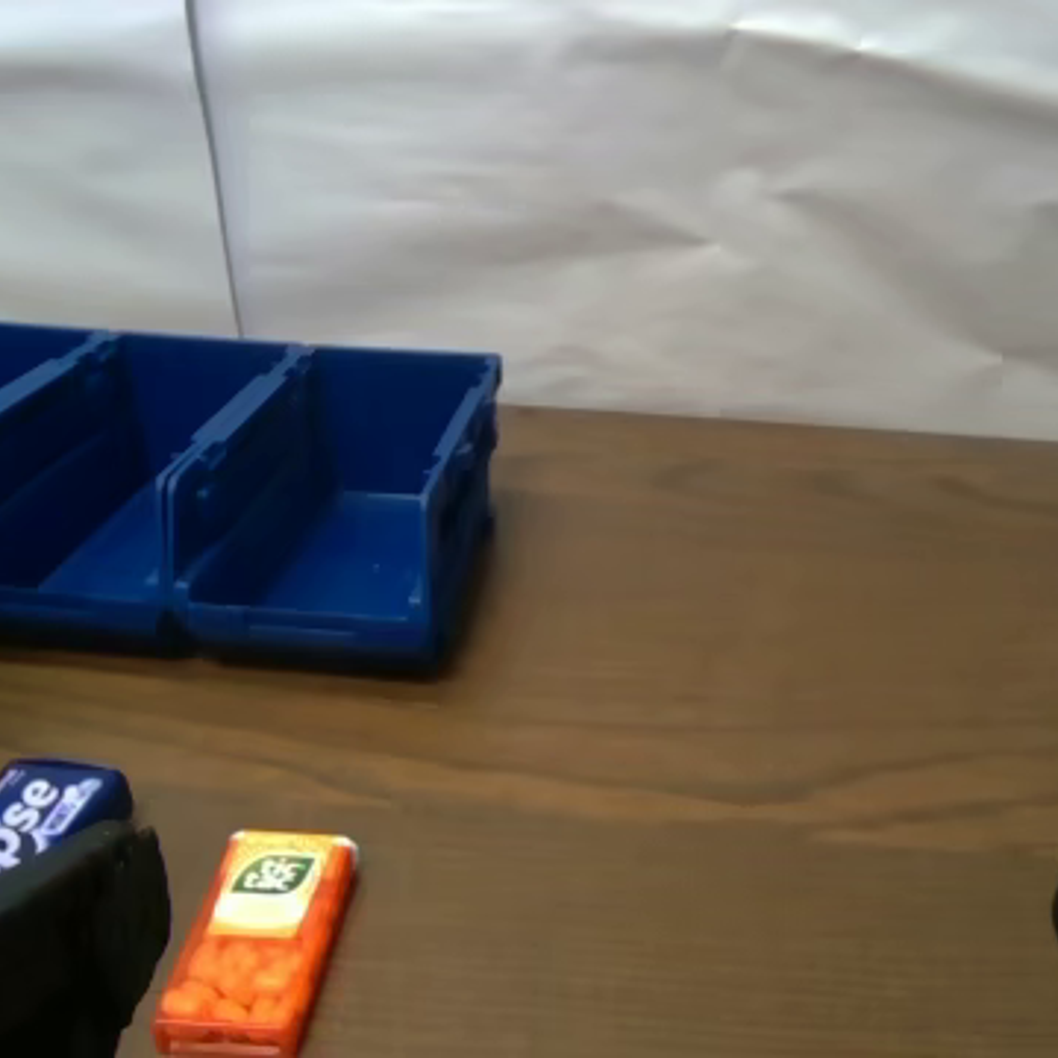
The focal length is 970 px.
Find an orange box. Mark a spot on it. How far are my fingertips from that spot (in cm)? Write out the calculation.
Where the fingertips would meet: at (624, 834), depth ~ 9.9 cm
Orange box: at (251, 968), depth ~ 25.3 cm
Ahead = object depth - fingertip depth = 25.3 - 9.9 = 15.4 cm
Right of the fingertips ~ -9.8 cm
Down from the fingertips ~ 8.3 cm
Straight-line distance = sqrt(ahead**2 + right**2 + down**2) = sqrt(15.4**2 + (-9.8)**2 + 8.3**2) = 20.1 cm
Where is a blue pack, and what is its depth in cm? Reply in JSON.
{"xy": [48, 797], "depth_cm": 28.6}
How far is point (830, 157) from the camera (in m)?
0.529
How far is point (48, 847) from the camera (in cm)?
27.1
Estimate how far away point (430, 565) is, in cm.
35.4
